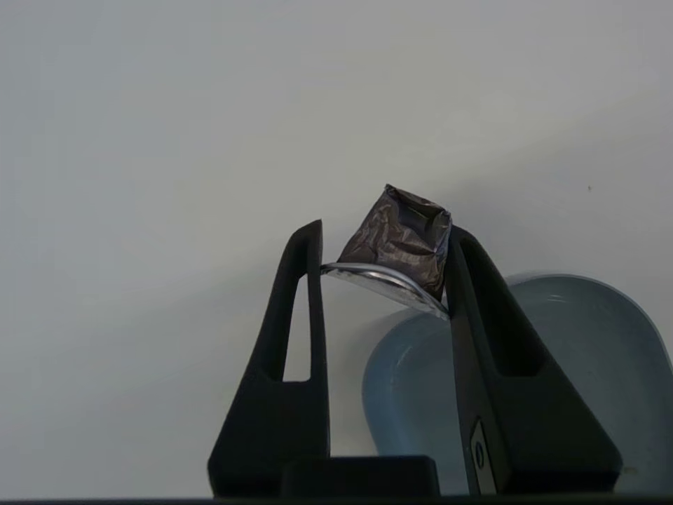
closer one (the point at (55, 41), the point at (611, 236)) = point at (611, 236)
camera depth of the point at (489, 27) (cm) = 20
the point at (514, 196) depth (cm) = 21
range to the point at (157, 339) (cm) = 26
